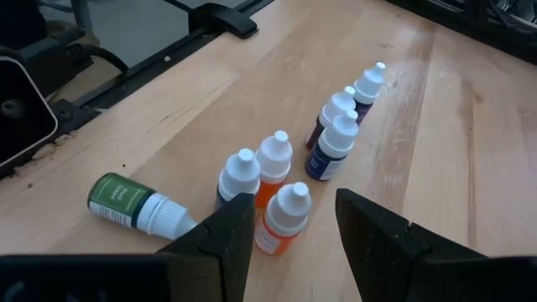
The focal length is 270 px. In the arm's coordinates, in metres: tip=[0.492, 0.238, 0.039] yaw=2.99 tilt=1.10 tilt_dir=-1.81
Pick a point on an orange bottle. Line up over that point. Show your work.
Orange bottle: at (281, 220)
Where the gripper would land: (295, 198)
Offset right in the picture: about -0.005 m
Offset up in the picture: about -0.008 m
Picture right, in the arm's axes = (cos(yaw), sin(yaw)) = (cos(2.99), sin(2.99)) = (-0.989, 0.151)
Picture up, in the arm's axes = (-sin(yaw), cos(yaw)) = (-0.151, -0.989)
Move = offset right * picture right + offset up * picture up = -0.005 * (-0.989, 0.151) + (-0.008) * (-0.151, -0.989) = (0.006, 0.007) m
Target = tip + move = (0.492, 0.238) + (0.006, 0.007) = (0.498, 0.245) m
Length of the move = sqrt(0.006^2 + 0.007^2) = 0.009 m
Lined up to begin with (within 0.02 m)? 0.009 < 0.02, so yes
